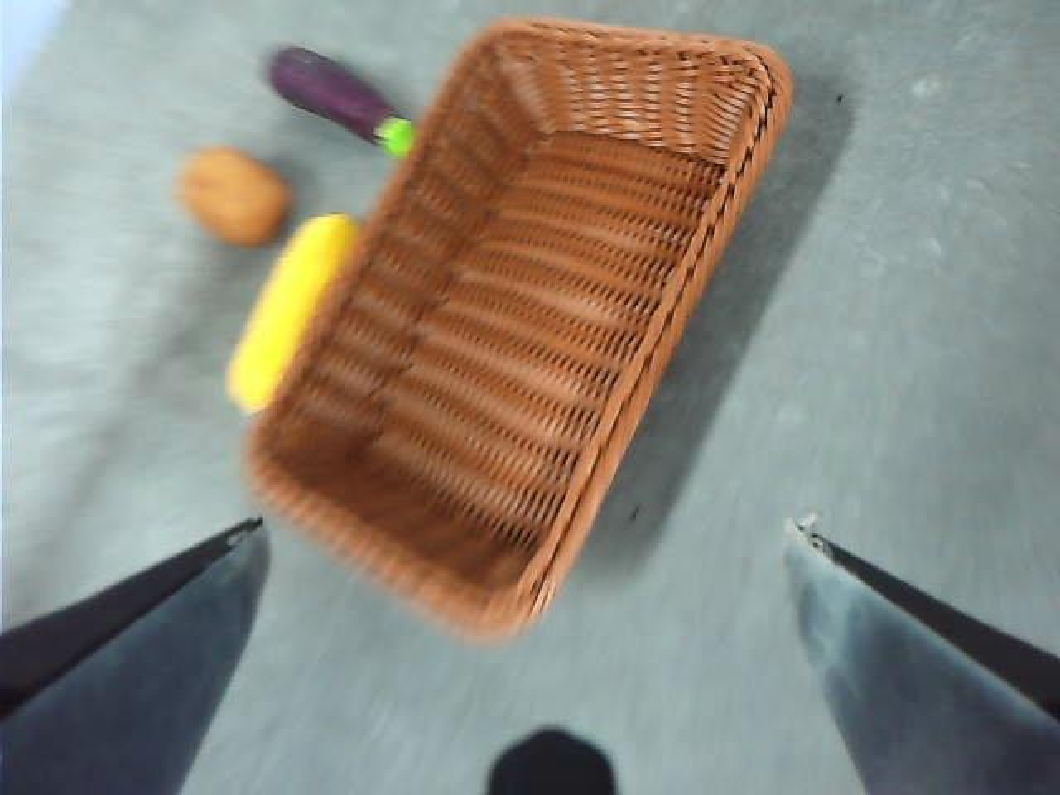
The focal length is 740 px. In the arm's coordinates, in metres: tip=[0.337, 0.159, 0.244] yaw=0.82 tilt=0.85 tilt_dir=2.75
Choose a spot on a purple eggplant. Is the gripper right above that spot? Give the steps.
Purple eggplant: at (333, 93)
Spot straight below the gripper: (732, 649)
Error right in the picture ≈ -0.217 m
Error up in the picture ≈ 0.346 m
Picture right, in the arm's axes = (cos(yaw), sin(yaw)) = (cos(0.82), sin(0.82)) = (0.682, 0.731)
Picture up, in the arm's axes = (-sin(yaw), cos(yaw)) = (-0.731, 0.682)
Move = error right * picture right + error up * picture up = -0.217 * (0.682, 0.731) + 0.346 * (-0.731, 0.682) = (-0.401, 0.077) m
New position = tip + move = (0.337, 0.159) + (-0.401, 0.077) = (-0.064, 0.236) m
Distance to move = sqrt((-0.401)^2 + 0.077^2) = 0.408 m
Lined up (within 0.02 m)? 0.408 >= 0.02, so no
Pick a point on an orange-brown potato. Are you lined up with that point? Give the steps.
Orange-brown potato: at (237, 194)
Spot straight below the gripper: (732, 649)
Error right in the picture ≈ -0.278 m
Error up in the picture ≈ 0.277 m
Picture right, in the arm's axes = (cos(yaw), sin(yaw)) = (cos(0.82), sin(0.82)) = (0.682, 0.731)
Picture up, in the arm's axes = (-sin(yaw), cos(yaw)) = (-0.731, 0.682)
Move = error right * picture right + error up * picture up = -0.278 * (0.682, 0.731) + 0.277 * (-0.731, 0.682) = (-0.392, -0.014) m
New position = tip + move = (0.337, 0.159) + (-0.392, -0.014) = (-0.055, 0.145) m
Distance to move = sqrt((-0.392)^2 + (-0.014)^2) = 0.392 m
Lined up (within 0.02 m)? 0.392 >= 0.02, so no
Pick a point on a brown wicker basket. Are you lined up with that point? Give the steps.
Brown wicker basket: at (530, 298)
Spot straight below the gripper: (732, 649)
Error right in the picture ≈ -0.091 m
Error up in the picture ≈ 0.185 m
Picture right, in the arm's axes = (cos(yaw), sin(yaw)) = (cos(0.82), sin(0.82)) = (0.682, 0.731)
Picture up, in the arm's axes = (-sin(yaw), cos(yaw)) = (-0.731, 0.682)
Move = error right * picture right + error up * picture up = -0.091 * (0.682, 0.731) + 0.185 * (-0.731, 0.682) = (-0.197, 0.060) m
New position = tip + move = (0.337, 0.159) + (-0.197, 0.060) = (0.140, 0.219) m
Distance to move = sqrt((-0.197)^2 + 0.060^2) = 0.206 m
Lined up (within 0.02 m)? 0.206 >= 0.02, so no
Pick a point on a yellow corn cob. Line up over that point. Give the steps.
Yellow corn cob: at (293, 305)
Spot straight below the gripper: (732, 649)
Error right in the picture ≈ -0.228 m
Error up in the picture ≈ 0.192 m
Picture right, in the arm's axes = (cos(yaw), sin(yaw)) = (cos(0.82), sin(0.82)) = (0.682, 0.731)
Picture up, in the arm's axes = (-sin(yaw), cos(yaw)) = (-0.731, 0.682)
Move = error right * picture right + error up * picture up = -0.228 * (0.682, 0.731) + 0.192 * (-0.731, 0.682) = (-0.296, -0.036) m
New position = tip + move = (0.337, 0.159) + (-0.296, -0.036) = (0.041, 0.123) m
Distance to move = sqrt((-0.296)^2 + (-0.036)^2) = 0.298 m
Lined up before moving (within 0.02 m)? 0.298 >= 0.02, so no
